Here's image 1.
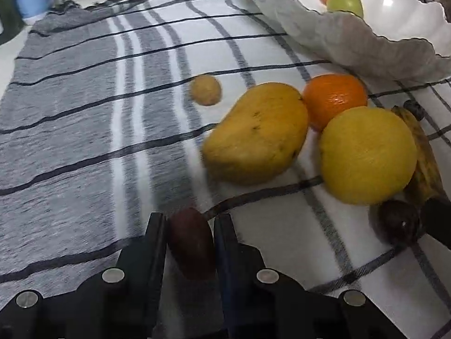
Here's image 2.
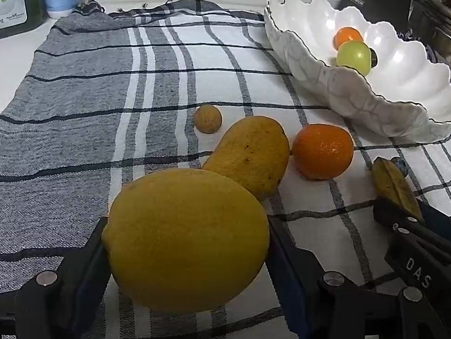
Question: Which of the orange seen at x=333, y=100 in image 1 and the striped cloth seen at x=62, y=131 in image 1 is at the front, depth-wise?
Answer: orange

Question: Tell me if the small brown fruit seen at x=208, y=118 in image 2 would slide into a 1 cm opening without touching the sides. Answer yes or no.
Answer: no

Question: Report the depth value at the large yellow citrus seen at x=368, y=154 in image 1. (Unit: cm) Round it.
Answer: 12

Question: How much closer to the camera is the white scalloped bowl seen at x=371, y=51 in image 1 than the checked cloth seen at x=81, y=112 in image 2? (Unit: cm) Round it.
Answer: 5

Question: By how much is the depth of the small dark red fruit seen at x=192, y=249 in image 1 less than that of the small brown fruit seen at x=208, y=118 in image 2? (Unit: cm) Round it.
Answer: 11

